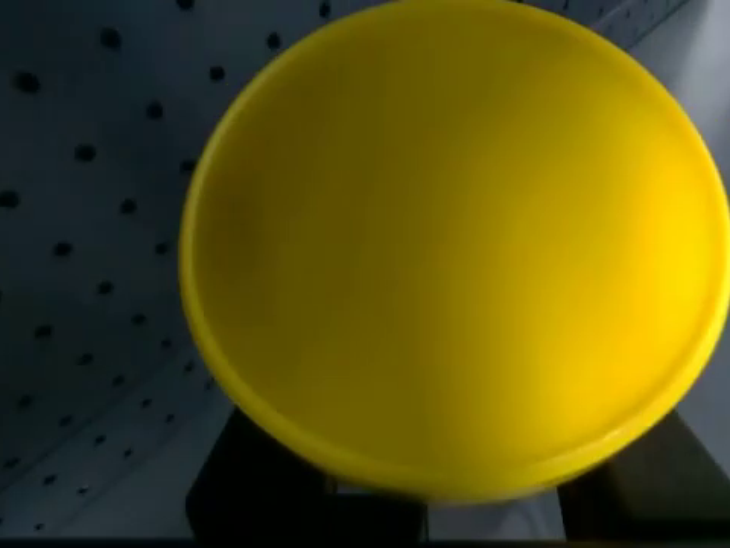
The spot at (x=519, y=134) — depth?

Around 7.0 cm

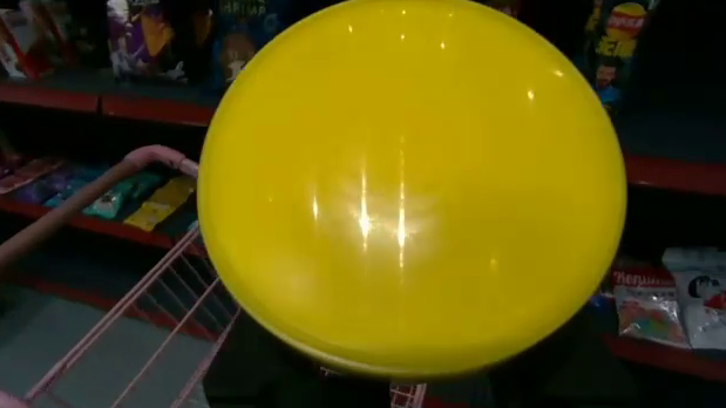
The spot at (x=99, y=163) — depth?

Around 130.4 cm

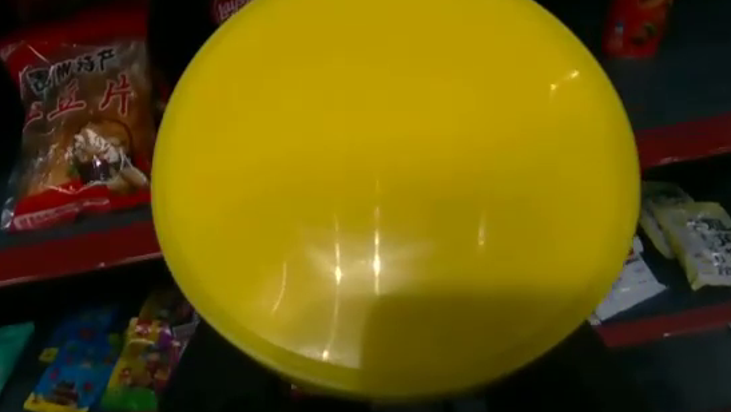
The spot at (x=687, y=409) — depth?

Around 103.3 cm

